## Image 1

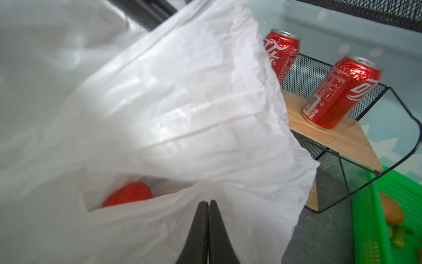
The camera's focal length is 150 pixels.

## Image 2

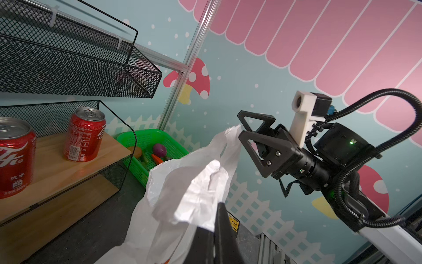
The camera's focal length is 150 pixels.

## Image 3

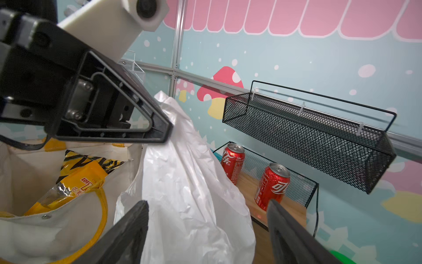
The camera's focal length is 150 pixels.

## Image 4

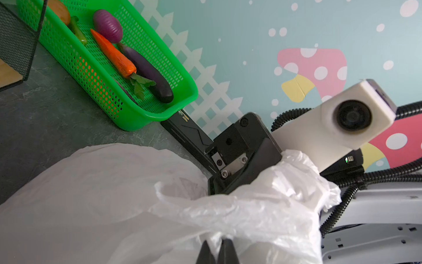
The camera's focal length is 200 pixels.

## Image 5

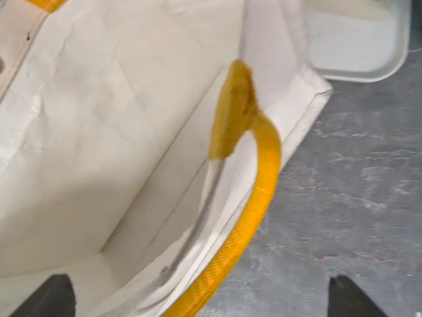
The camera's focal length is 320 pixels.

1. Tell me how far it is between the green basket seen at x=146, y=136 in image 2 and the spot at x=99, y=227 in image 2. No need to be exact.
distance from the green basket seen at x=146, y=136 in image 2 to the spot at x=99, y=227 in image 2 is roughly 39 cm
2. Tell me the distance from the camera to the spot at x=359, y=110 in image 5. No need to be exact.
The distance from the camera to the spot at x=359, y=110 in image 5 is 33 cm.
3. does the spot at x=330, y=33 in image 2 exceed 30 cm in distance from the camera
yes
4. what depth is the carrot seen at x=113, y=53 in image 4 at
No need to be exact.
The image puts the carrot seen at x=113, y=53 in image 4 at a depth of 49 cm.
